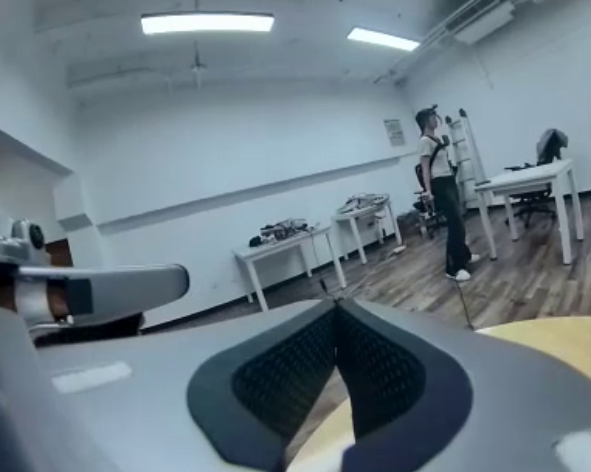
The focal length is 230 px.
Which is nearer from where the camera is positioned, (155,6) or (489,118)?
(155,6)

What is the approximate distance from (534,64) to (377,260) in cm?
365.5

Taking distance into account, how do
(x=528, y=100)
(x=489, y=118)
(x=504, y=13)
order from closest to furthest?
(x=504, y=13) < (x=528, y=100) < (x=489, y=118)

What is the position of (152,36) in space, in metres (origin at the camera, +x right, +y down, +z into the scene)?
(-1.735, -2.099, 1.907)

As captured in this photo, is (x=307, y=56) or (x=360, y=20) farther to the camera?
(x=307, y=56)

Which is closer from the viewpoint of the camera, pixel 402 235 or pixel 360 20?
pixel 360 20

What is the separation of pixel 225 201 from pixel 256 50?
2.111 meters

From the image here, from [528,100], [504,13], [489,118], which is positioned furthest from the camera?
[489,118]

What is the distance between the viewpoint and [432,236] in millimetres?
3153

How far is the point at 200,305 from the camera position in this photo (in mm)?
3010

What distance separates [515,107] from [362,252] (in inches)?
125.93

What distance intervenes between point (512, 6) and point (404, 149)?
9.848 ft

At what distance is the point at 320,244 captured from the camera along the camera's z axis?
3.435m

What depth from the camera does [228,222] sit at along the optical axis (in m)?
3.098

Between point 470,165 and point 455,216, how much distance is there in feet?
7.528

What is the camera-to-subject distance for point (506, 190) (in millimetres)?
1455

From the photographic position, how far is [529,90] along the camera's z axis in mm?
1838

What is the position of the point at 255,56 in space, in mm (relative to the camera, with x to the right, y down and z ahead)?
(-670, -2464, 2721)

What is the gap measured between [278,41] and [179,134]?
1.829 m

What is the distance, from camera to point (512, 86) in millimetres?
2028

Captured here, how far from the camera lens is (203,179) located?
294.6cm

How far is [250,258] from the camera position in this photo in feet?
7.359

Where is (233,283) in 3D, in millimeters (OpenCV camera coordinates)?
(-814, 626, 3130)
